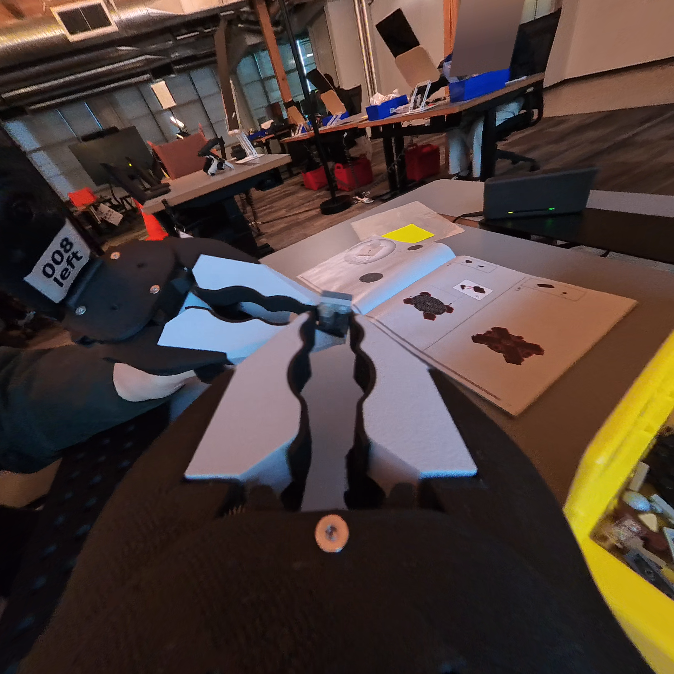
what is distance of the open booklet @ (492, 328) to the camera Roughly 11.0 in.
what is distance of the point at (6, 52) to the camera Roughly 150.9 in.
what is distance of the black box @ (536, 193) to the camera Roughly 16.0 in.
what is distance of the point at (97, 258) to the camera Roughly 7.0 in.
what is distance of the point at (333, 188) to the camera Roughly 122.4 in.
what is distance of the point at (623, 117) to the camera Roughly 117.9 in.
